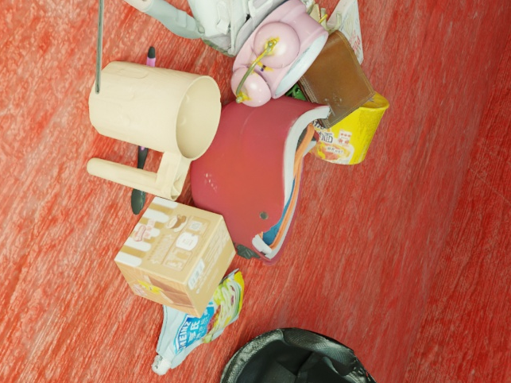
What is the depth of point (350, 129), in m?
1.17
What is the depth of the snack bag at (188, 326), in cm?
98.9
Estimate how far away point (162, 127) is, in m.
0.68
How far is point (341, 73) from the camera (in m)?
1.08
